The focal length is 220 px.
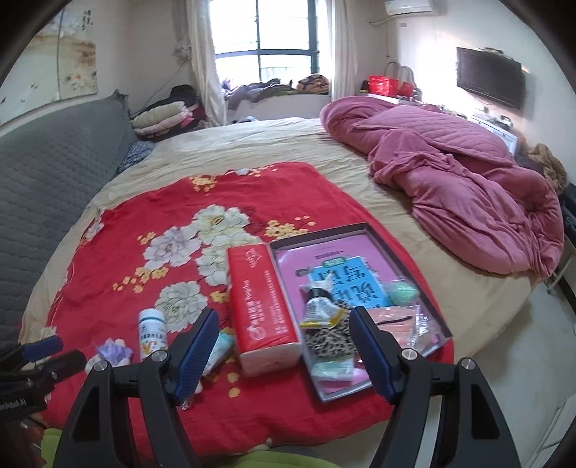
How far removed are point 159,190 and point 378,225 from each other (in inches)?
27.45

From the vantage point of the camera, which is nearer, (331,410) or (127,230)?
(331,410)

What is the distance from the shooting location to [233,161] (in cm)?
88.9

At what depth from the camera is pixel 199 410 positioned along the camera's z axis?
0.217m

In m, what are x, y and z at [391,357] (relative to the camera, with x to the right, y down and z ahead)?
(0.041, 0.041, 0.072)

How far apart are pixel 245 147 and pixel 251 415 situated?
1.131 metres

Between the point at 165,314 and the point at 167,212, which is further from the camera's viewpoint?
the point at 167,212

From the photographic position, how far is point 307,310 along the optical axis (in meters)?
0.303

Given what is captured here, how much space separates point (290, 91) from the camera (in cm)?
239.7

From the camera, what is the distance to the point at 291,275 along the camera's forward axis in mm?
402

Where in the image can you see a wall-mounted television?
(489, 83)

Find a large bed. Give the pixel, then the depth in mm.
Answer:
(251,143), 1085 mm

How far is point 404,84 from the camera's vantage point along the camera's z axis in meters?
2.014

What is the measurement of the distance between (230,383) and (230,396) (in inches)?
1.01

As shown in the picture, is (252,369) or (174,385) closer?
(174,385)

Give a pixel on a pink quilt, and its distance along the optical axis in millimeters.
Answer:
[468,187], 398 millimeters

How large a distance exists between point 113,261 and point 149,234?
0.131m

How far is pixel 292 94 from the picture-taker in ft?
7.931

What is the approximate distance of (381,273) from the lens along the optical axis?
0.390 metres

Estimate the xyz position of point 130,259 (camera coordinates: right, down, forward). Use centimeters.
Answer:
(-38.7, 2.0, 45.3)
